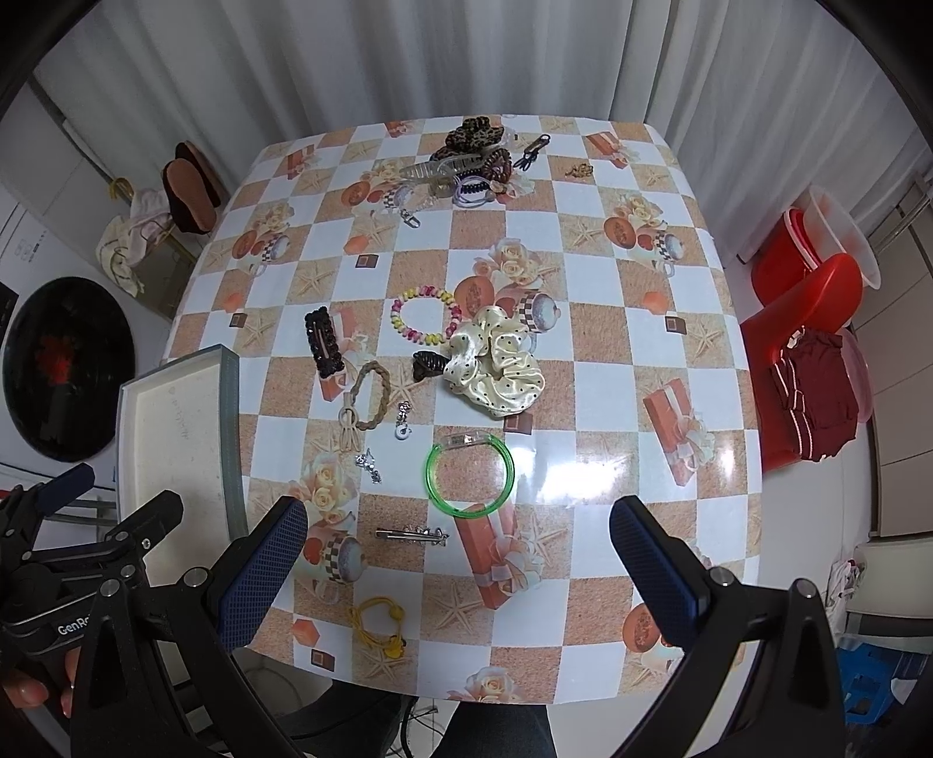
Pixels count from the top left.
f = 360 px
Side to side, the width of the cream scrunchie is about 9 cm.
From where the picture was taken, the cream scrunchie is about 32 cm away.
